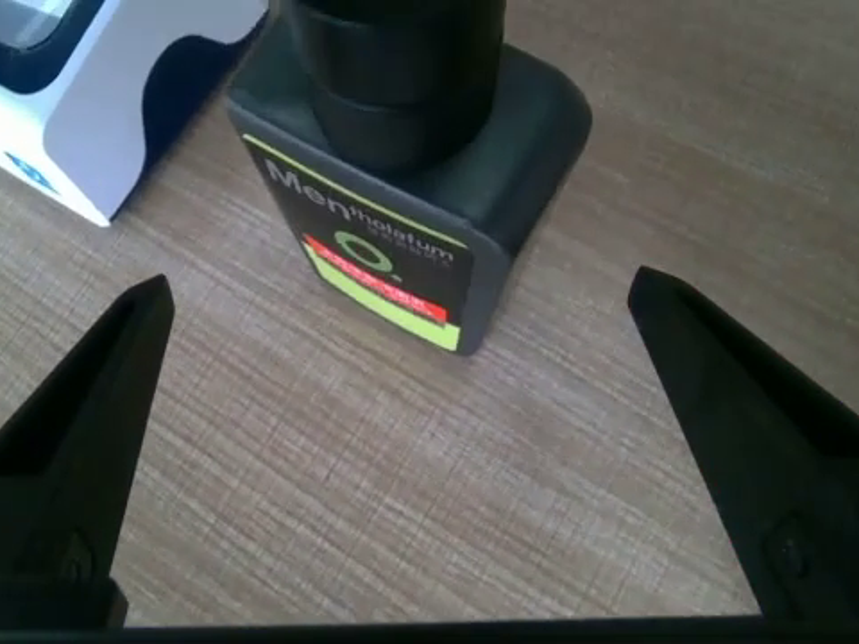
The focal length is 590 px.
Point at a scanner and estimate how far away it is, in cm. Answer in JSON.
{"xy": [34, 72], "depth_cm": 16.8}
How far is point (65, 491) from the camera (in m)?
0.074
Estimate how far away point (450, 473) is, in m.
0.182
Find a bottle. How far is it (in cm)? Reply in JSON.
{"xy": [401, 161], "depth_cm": 9.2}
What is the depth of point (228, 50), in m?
0.217
